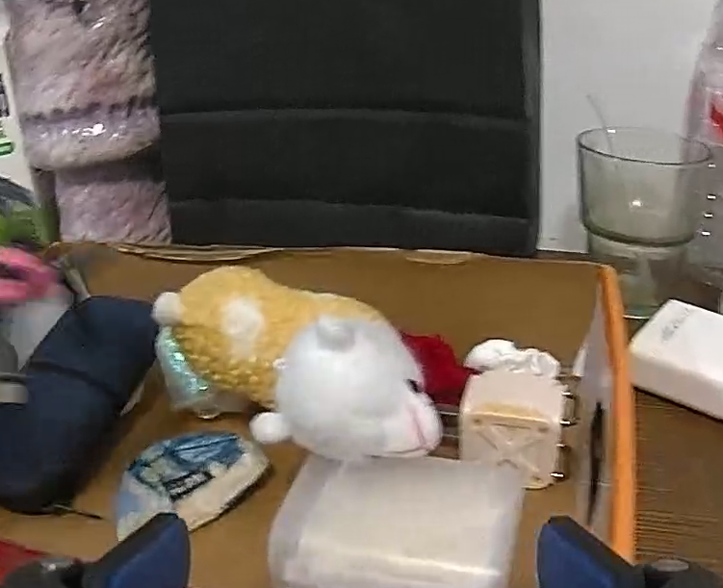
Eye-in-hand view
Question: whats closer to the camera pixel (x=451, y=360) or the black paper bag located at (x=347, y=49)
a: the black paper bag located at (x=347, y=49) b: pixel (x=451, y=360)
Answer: b

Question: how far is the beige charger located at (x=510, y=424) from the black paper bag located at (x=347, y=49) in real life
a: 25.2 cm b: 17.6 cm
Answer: a

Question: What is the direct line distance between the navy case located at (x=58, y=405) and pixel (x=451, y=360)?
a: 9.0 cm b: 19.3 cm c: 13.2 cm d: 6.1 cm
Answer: b

